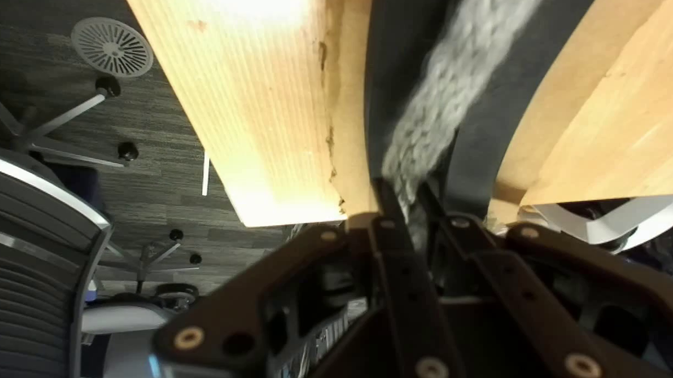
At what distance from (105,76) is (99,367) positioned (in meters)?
1.79

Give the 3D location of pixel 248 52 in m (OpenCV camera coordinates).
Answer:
(-0.048, -0.075, 0.220)

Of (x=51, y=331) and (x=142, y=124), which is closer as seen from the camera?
(x=51, y=331)

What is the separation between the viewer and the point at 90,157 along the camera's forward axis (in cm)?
163.2

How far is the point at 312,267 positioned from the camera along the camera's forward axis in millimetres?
105

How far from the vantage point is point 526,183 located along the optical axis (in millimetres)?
251

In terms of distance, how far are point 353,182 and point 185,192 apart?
6.488ft

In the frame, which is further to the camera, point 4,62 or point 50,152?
point 50,152

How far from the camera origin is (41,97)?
1440 millimetres

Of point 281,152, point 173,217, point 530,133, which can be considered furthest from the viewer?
point 173,217

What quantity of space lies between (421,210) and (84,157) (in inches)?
71.09

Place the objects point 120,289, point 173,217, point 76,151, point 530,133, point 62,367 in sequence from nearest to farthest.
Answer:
point 530,133 < point 62,367 < point 76,151 < point 173,217 < point 120,289

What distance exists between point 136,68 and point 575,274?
4.979ft

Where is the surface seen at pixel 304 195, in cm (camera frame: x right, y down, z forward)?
(-2.8, 0.5, 35.5)

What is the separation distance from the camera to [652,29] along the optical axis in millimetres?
225

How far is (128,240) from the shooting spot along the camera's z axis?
248.7cm

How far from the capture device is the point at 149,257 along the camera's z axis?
8.529 ft

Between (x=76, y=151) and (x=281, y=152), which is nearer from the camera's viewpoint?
(x=281, y=152)

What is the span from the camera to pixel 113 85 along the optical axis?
1399 mm

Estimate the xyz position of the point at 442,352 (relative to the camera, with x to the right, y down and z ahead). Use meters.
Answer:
(0.018, 0.028, 0.069)

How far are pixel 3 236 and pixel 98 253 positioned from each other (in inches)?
12.63

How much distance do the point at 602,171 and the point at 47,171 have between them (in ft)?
4.64

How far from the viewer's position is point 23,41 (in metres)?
1.24
